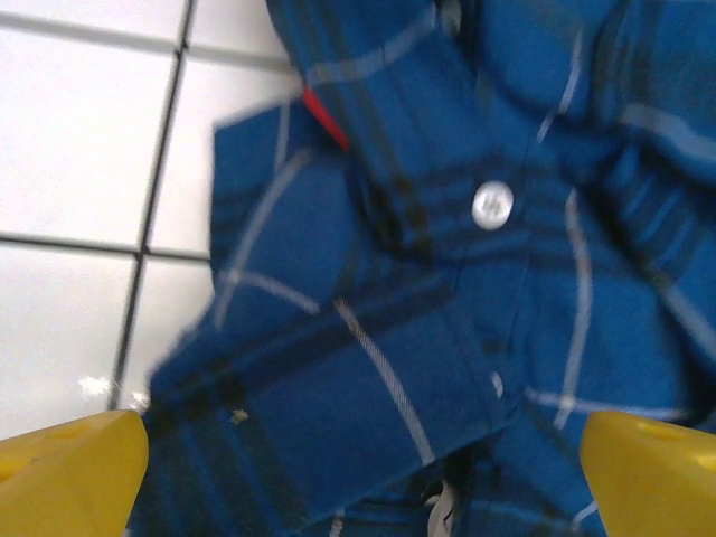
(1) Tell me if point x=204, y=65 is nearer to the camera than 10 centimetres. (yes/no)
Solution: no
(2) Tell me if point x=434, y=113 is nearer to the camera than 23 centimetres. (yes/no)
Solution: yes
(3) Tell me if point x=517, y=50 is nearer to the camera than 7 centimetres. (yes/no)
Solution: no
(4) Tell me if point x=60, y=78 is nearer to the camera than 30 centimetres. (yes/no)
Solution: yes
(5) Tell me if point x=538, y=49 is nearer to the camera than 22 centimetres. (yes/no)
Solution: yes
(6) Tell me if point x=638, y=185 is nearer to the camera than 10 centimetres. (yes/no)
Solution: no
